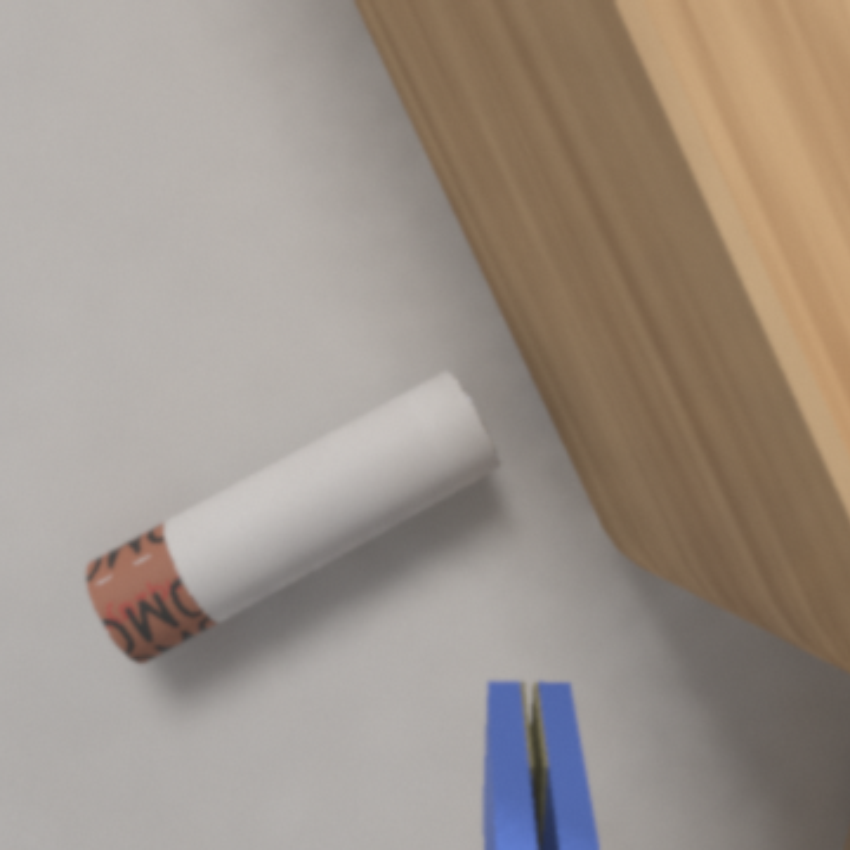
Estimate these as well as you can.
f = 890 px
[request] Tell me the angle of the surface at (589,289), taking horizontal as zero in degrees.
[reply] 90
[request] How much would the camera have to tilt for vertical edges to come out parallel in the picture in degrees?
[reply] 85
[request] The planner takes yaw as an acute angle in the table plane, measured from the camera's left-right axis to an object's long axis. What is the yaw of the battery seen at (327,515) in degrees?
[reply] 28
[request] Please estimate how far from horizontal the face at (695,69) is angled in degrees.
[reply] 0
